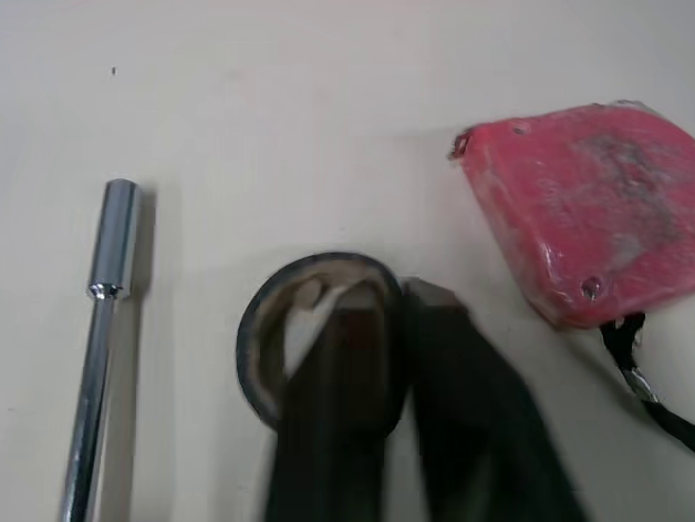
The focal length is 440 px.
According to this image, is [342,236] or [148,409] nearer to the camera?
[148,409]

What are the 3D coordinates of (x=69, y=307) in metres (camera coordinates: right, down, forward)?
(-0.071, 0.012, 0.111)

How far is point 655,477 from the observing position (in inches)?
3.69

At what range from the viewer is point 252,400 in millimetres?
94

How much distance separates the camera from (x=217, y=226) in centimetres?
12.3

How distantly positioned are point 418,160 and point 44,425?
0.391 ft

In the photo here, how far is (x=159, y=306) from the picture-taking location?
0.111m

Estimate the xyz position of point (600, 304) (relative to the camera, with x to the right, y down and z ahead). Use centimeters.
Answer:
(5.7, 1.0, 9.6)

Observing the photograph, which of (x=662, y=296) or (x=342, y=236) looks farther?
(x=342, y=236)

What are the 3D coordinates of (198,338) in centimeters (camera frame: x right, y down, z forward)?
(-3.7, 1.9, 10.8)

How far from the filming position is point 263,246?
121 millimetres

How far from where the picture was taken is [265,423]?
3.72 inches

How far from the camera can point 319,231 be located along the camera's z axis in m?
0.122

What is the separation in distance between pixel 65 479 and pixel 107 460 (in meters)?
0.010

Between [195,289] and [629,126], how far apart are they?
0.410 ft

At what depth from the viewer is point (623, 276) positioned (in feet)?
0.319

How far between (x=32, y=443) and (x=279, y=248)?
72 millimetres

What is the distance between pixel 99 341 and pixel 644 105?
0.156 metres

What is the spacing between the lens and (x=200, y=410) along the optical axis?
0.100m
